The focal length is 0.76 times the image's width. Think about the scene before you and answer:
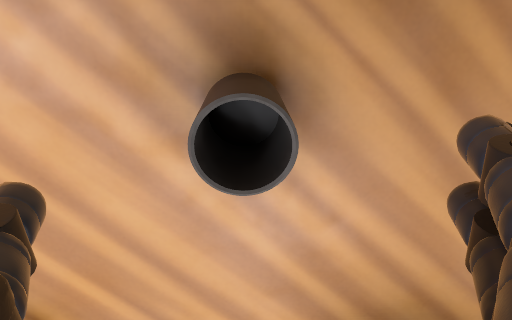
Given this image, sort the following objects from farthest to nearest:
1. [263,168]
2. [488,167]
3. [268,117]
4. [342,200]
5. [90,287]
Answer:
[90,287] → [342,200] → [268,117] → [263,168] → [488,167]

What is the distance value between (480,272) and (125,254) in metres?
0.196

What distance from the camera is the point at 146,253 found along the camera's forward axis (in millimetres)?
237

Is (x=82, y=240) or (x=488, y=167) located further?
(x=82, y=240)

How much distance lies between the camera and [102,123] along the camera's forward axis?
202 millimetres

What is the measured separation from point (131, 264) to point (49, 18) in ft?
0.470

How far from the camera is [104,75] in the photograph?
192mm

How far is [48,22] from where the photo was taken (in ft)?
0.596

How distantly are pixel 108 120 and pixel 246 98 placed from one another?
0.091m

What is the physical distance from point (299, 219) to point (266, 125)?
2.52 inches

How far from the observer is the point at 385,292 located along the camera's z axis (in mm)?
255

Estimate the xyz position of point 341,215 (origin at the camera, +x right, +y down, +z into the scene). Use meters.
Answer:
(0.050, 0.032, 0.230)

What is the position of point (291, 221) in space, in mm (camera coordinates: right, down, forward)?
(21, 36, 231)

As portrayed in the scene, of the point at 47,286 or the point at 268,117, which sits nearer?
the point at 268,117

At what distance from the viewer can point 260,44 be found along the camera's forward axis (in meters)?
0.188

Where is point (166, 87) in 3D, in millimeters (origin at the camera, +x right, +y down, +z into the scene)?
(-45, -36, 196)

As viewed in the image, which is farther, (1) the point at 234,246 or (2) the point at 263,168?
(1) the point at 234,246

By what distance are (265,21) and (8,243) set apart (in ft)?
0.454

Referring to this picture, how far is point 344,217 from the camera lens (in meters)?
0.230

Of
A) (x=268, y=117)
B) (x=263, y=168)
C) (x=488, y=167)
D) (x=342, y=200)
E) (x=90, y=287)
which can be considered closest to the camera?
(x=488, y=167)

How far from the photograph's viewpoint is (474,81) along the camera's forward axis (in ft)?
0.652

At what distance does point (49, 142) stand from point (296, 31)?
0.139m

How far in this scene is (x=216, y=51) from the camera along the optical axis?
0.620 ft
